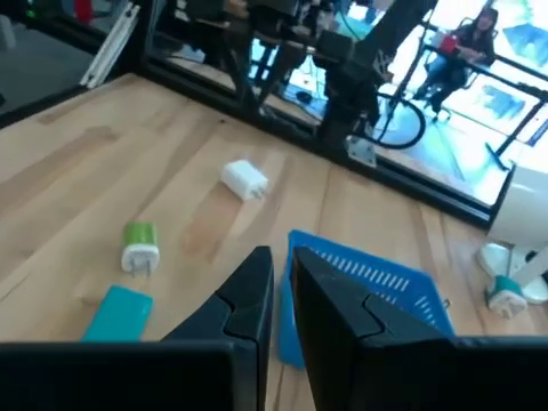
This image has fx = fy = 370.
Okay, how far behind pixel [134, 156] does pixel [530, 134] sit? About 3.357 metres.
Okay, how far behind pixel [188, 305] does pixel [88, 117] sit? About 0.156 metres.
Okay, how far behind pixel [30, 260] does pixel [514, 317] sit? About 0.196 metres.
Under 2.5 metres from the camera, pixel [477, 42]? Nope.
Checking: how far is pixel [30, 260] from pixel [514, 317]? About 0.540 metres.
